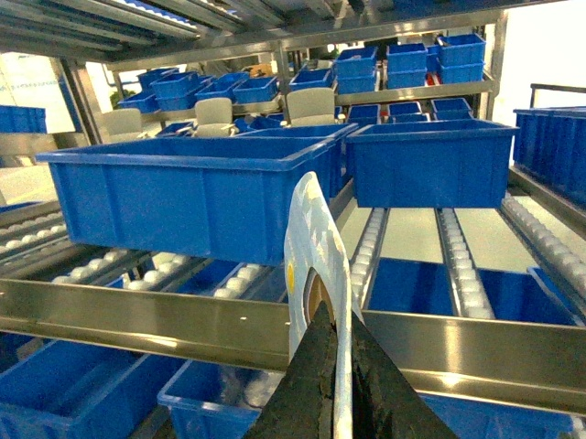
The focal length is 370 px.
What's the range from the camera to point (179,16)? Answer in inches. Point (179,16) sits about 39.3 in away.
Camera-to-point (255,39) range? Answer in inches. Looks like 47.4 in.
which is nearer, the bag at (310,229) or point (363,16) The bag at (310,229) is the nearer one.
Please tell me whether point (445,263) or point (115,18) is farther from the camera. My answer is point (115,18).
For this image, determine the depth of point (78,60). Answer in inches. The camera is 46.1 in from point (78,60).
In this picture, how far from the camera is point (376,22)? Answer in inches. Around 42.3 in.
